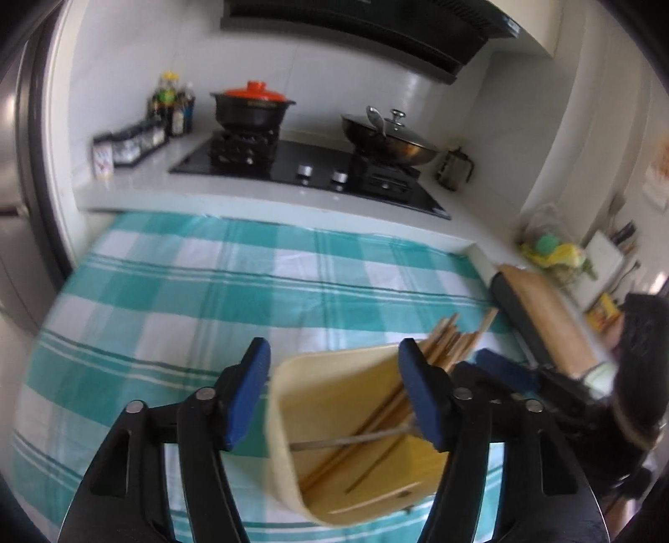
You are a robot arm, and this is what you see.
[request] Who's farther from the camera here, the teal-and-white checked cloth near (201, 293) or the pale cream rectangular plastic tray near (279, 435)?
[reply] teal-and-white checked cloth
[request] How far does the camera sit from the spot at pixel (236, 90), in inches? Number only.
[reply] 20.7
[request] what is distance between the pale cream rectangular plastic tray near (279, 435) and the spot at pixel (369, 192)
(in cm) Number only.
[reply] 59.5
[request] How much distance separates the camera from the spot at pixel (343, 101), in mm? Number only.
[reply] 818
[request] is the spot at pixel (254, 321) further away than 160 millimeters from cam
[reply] Yes
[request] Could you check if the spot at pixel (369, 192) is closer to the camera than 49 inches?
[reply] Yes
